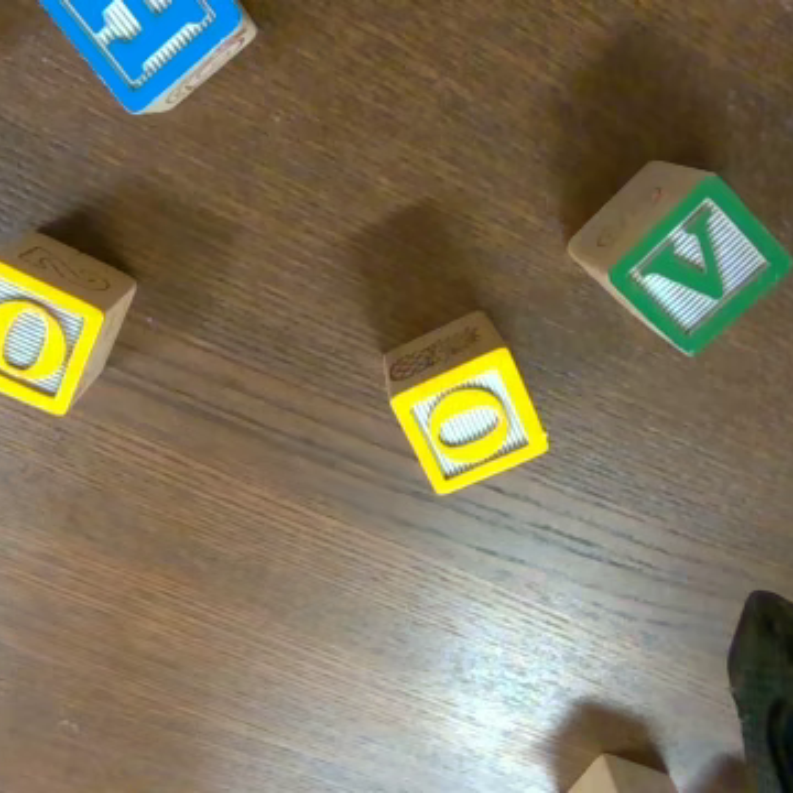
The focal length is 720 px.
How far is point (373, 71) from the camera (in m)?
0.17
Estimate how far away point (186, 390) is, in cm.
20.2
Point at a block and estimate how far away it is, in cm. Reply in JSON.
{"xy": [675, 245], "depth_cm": 15.4}
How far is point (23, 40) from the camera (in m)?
0.17
